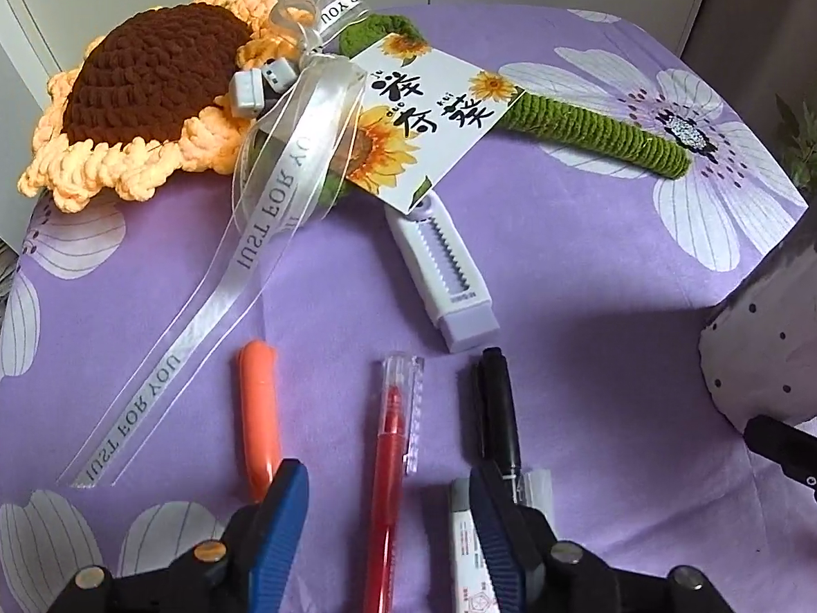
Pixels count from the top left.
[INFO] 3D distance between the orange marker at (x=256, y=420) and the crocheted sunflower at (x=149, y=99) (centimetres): 17.7
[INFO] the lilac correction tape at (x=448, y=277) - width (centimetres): 2.5
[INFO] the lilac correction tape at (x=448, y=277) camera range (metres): 0.160
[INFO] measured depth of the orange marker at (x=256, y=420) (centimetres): 14.6
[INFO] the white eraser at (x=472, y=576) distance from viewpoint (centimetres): 12.3
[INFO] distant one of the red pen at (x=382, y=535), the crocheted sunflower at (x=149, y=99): crocheted sunflower
